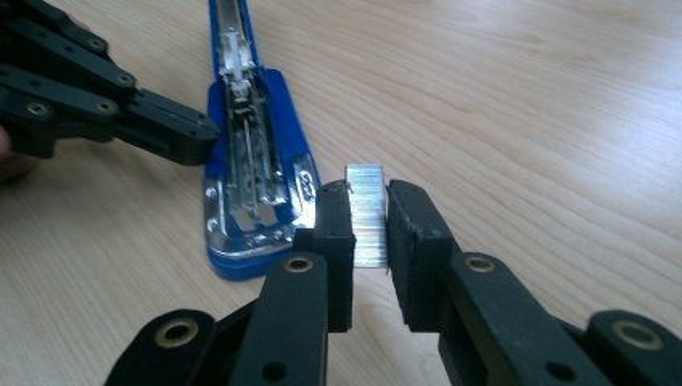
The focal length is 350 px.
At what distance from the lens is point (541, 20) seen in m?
0.259

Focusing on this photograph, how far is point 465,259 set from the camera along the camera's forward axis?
70mm

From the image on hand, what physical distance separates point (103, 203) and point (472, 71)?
0.234 metres

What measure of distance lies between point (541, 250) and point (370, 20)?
21.0cm

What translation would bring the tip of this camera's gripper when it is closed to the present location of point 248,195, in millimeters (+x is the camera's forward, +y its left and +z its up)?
(33, 47, 5)

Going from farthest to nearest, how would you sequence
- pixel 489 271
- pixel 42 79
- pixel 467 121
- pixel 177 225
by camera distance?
pixel 467 121 → pixel 177 225 → pixel 42 79 → pixel 489 271

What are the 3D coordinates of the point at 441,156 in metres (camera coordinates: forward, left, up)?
(0.190, -0.055, 0.019)

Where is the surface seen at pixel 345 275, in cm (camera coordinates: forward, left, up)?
(7.4, -0.1, -1.8)

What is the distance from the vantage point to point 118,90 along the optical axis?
15.7 centimetres

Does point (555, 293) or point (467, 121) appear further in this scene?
point (467, 121)

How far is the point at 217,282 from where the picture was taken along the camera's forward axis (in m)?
0.156

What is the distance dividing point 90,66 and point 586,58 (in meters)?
0.285

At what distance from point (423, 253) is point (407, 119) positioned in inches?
5.84

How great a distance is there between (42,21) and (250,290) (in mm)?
146

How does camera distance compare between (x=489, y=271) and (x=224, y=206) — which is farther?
(x=224, y=206)

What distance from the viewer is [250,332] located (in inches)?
2.11

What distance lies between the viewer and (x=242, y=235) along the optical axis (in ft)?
0.491

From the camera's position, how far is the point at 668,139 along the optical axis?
0.612 ft

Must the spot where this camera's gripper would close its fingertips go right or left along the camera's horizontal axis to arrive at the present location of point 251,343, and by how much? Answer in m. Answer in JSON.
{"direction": "left", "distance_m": 0.022}

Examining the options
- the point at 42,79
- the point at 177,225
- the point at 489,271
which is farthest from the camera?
the point at 177,225

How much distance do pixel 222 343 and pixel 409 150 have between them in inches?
6.03

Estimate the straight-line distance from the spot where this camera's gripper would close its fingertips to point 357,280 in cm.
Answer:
5.2

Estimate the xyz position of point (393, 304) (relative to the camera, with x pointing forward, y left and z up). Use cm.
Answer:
(14.5, -2.2, -4.7)

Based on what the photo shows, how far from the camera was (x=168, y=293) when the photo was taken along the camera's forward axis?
0.154 metres

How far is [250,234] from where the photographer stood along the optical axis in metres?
0.150

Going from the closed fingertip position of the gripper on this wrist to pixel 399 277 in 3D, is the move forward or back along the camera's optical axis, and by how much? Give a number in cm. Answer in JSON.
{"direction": "back", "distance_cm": 3.1}

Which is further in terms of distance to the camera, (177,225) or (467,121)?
(467,121)
